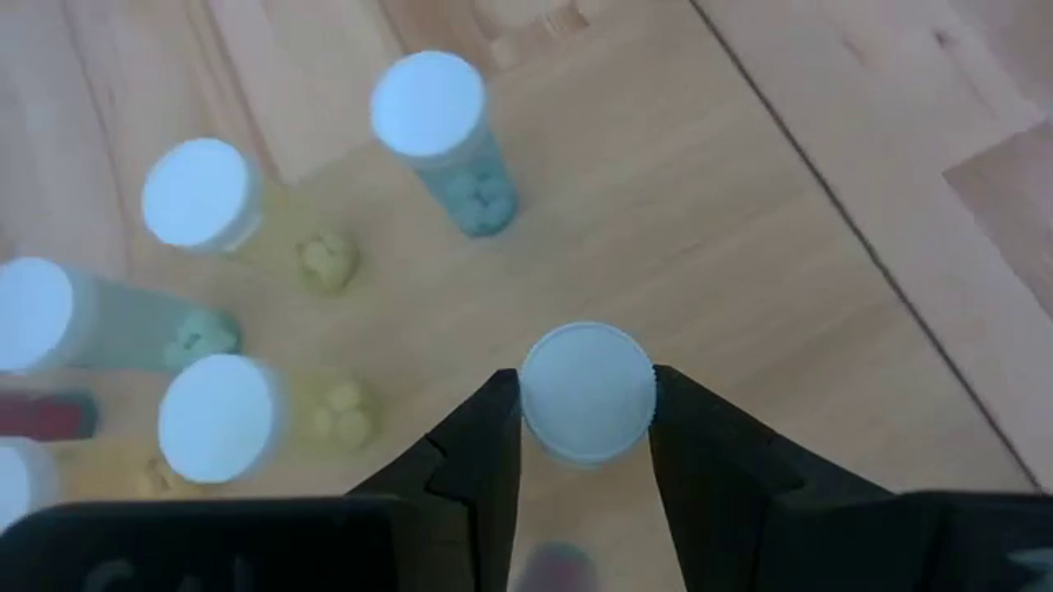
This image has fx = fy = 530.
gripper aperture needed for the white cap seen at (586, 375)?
26 millimetres
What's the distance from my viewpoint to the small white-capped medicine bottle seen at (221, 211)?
119 millimetres
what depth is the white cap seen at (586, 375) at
101 millimetres
